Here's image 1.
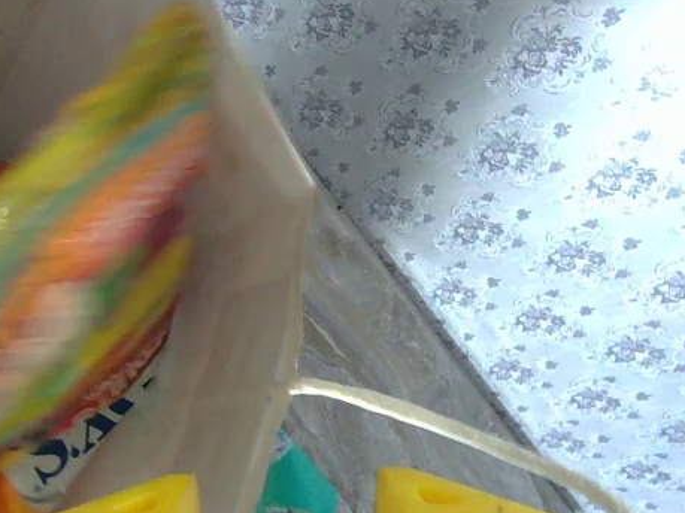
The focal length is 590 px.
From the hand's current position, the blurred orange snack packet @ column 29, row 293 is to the left.
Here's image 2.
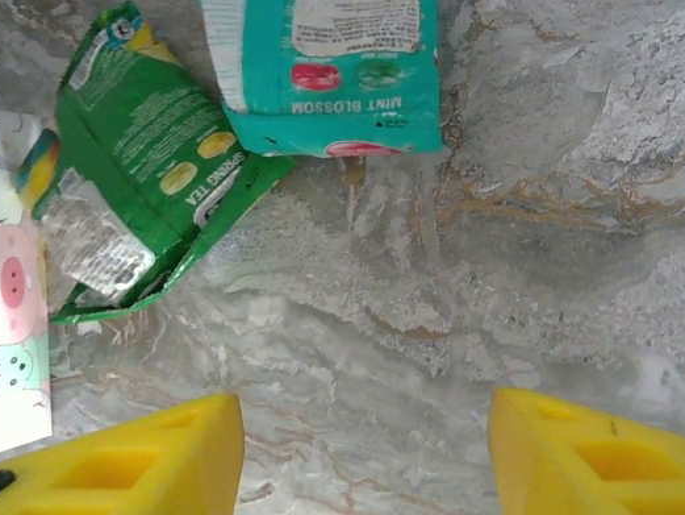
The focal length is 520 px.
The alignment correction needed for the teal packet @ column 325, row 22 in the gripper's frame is 1.4 centimeters left and 5.6 centimeters up.
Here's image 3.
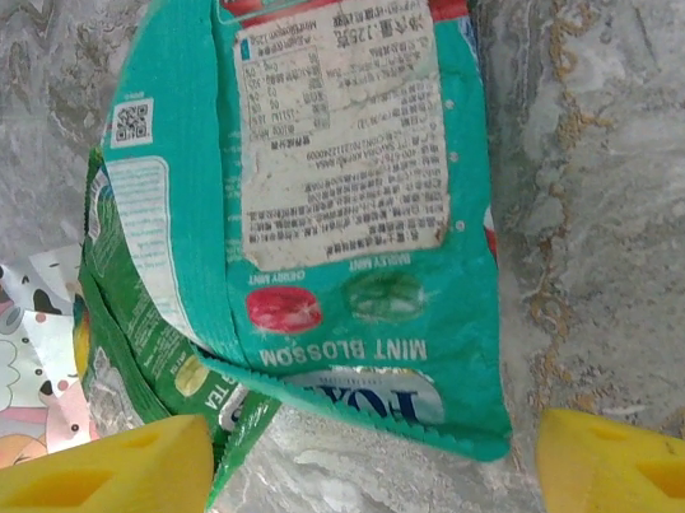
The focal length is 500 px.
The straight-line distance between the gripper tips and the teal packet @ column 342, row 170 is 5.5 centimeters.
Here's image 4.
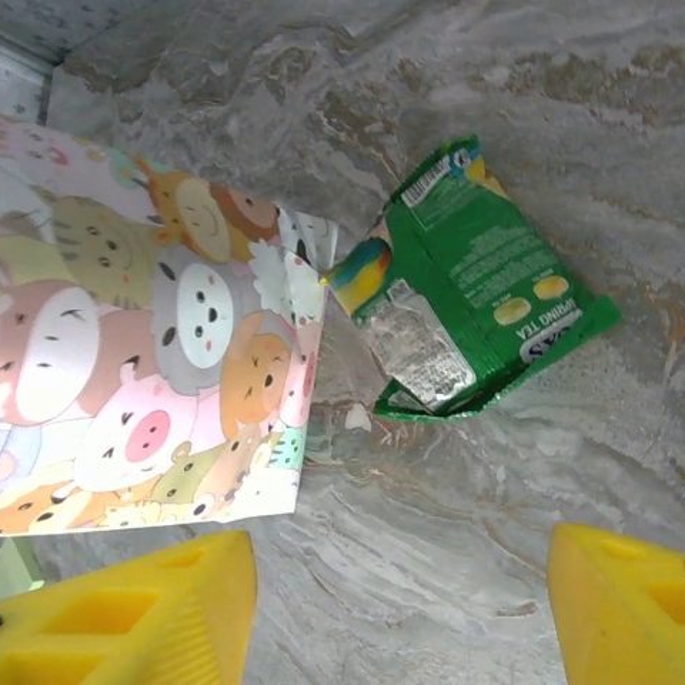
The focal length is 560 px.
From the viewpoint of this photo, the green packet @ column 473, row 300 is 28.5 centimeters away.
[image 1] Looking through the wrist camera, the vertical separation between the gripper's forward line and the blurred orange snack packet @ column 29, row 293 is 0.9 centimeters up.
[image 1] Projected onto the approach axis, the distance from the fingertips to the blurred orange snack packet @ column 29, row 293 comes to 5.6 centimeters.
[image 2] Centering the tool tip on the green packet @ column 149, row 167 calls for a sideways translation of 9.9 centimeters left.
